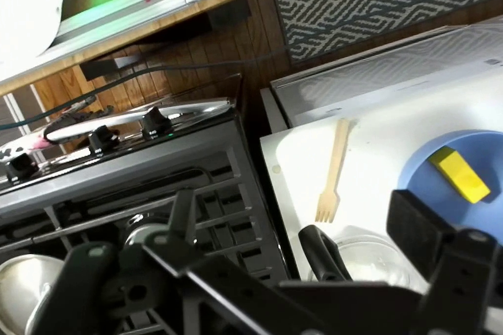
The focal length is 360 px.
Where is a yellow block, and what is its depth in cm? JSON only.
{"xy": [460, 174], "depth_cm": 47.3}
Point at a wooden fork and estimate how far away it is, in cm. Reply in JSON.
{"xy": [334, 178], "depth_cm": 51.6}
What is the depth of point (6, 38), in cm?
46.9
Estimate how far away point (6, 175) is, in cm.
63.4
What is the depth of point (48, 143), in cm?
66.3
